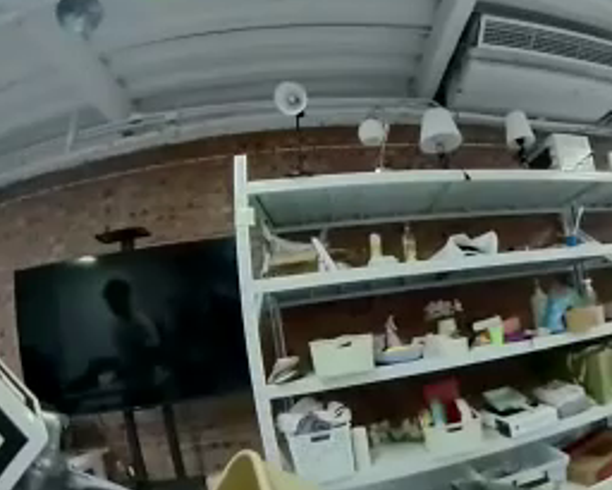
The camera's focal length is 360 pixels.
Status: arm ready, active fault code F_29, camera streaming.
From the camera, how far is the spot at pixel x=218, y=201, in m? A rough figure will do.
2.4 m
Estimate how far from the lens the spot at pixel x=579, y=431 is. (in m) A rough figure will do.
1.6 m
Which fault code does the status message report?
The status message reports fault code F_29.
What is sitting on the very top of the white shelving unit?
Several lamps and a white box-like object are on top of the shelving unit.
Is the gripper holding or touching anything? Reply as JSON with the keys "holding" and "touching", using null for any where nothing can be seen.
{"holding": null, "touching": null}
How far is the spot at pixel x=472, y=223 from me, looking through this camera, in m? A rough figure will do.
2.1 m
I'm checking: the dark screen at x=132, y=326 further than 3.4 m from the camera? Return a boolean.
False
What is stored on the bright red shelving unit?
The shelving unit is white, not red, and it holds baskets, boxes and various small items.
